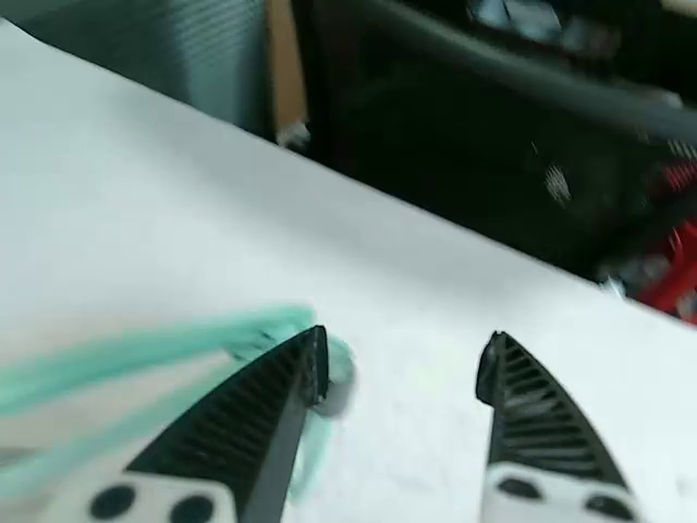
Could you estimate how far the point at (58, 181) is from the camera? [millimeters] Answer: Roughly 428 millimeters from the viewpoint.
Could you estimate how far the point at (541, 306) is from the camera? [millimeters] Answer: Roughly 433 millimeters from the viewpoint.
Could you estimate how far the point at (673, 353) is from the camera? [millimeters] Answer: Roughly 427 millimeters from the viewpoint.
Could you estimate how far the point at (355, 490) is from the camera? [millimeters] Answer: Roughly 316 millimeters from the viewpoint.
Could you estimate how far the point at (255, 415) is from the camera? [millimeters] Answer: Roughly 98 millimeters from the viewpoint.
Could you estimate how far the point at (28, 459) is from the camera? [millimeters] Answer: Roughly 292 millimeters from the viewpoint.
